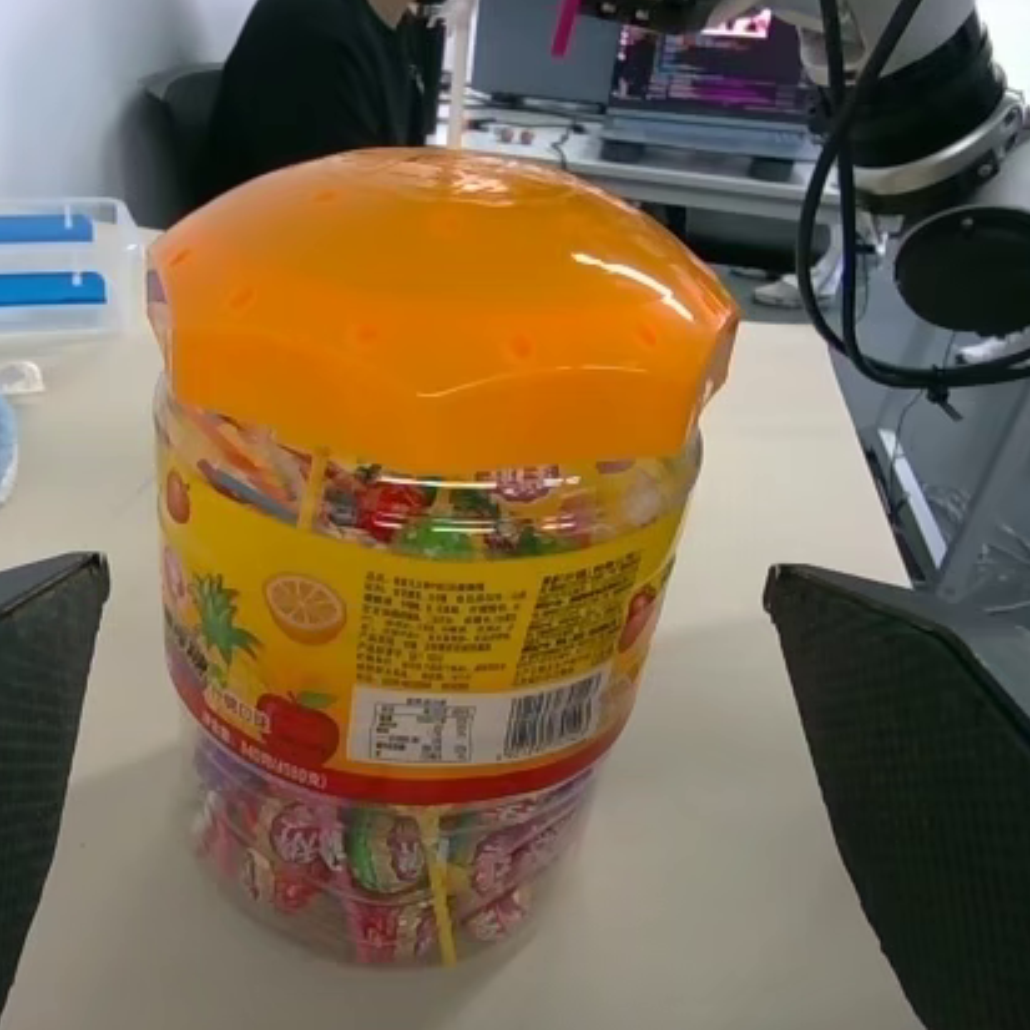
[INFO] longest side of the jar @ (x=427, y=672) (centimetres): 19.3
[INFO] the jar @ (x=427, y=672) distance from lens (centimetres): 19.0
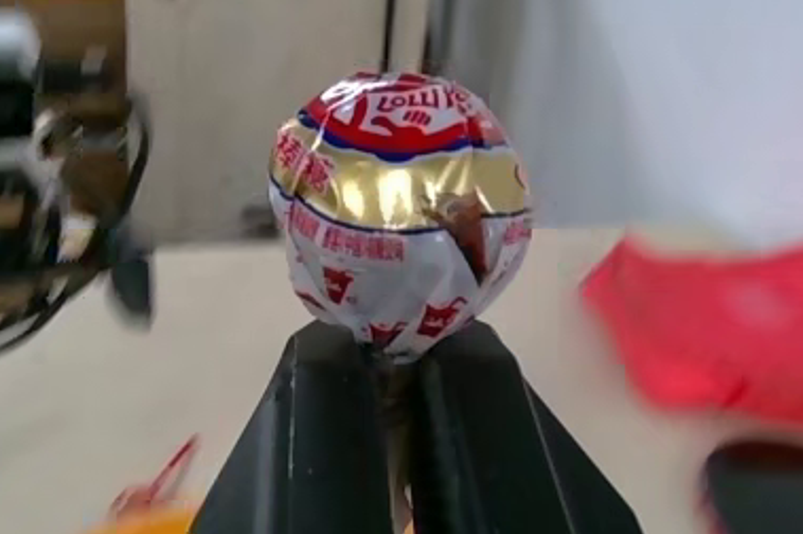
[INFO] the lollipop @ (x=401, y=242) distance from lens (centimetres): 7.5
